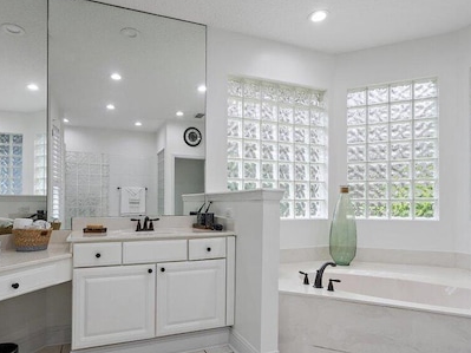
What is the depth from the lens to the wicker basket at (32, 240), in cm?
183.4
